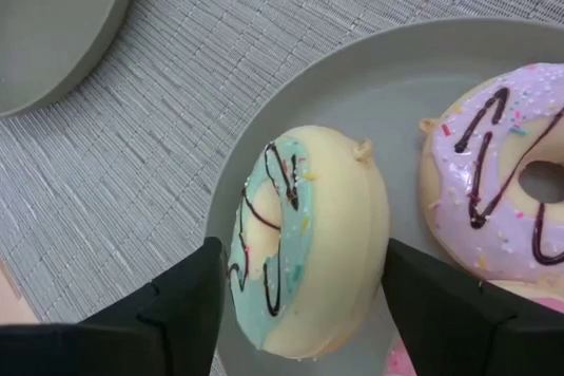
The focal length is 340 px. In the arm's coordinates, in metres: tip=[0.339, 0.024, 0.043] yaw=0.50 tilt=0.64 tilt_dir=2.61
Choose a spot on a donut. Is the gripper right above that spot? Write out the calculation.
Donut: at (310, 233)
Spot straight below the gripper: (304, 250)
Offset right in the image ≈ 0.008 m
Offset up in the image ≈ 0.004 m
Image right, in the arm's axes = (cos(yaw), sin(yaw)) = (cos(0.50), sin(0.50)) = (0.878, 0.479)
Image up, in the arm's axes = (-sin(yaw), cos(yaw)) = (-0.479, 0.878)
Move = offset right × image right + offset up × image up = 0.008 × (0.878, 0.479) + 0.004 × (-0.479, 0.878) = (0.005, 0.007) m
Target = tip + move = (0.339, 0.024) + (0.005, 0.007) = (0.344, 0.031) m
Length of the move = √(0.005² + 0.007²) = 0.009 m
Lined up (within 0.02 m)? 0.009 < 0.02, so yes
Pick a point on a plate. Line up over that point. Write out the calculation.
Plate: at (390, 80)
Spot straight below the gripper: (304, 250)
Offset right in the image ≈ 0.029 m
Offset up in the image ≈ 0.078 m
Image right, in the arm's axes = (cos(yaw), sin(yaw)) = (cos(0.50), sin(0.50)) = (0.878, 0.479)
Image up, in the arm's axes = (-sin(yaw), cos(yaw)) = (-0.479, 0.878)
Move = offset right × image right + offset up × image up = 0.029 × (0.878, 0.479) + 0.078 × (-0.479, 0.878) = (-0.012, 0.082) m
Target = tip + move = (0.339, 0.024) + (-0.012, 0.082) = (0.327, 0.106) m
Length of the move = √((-0.012)² + 0.082²) = 0.083 m
Lined up before moving (within 0.02 m)? 0.083 ≥ 0.02, so no
